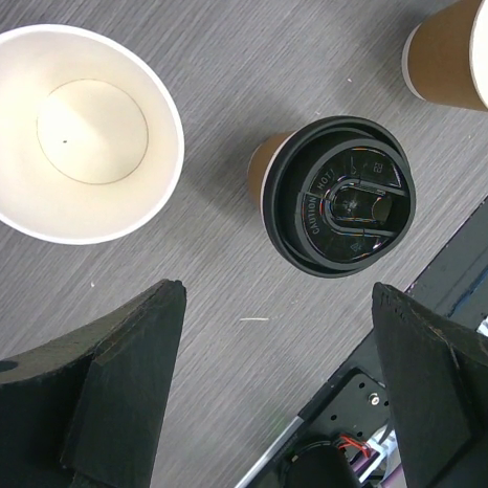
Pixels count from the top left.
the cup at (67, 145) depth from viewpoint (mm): 241
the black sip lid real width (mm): 81
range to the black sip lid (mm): 210
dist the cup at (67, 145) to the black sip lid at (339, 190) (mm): 162
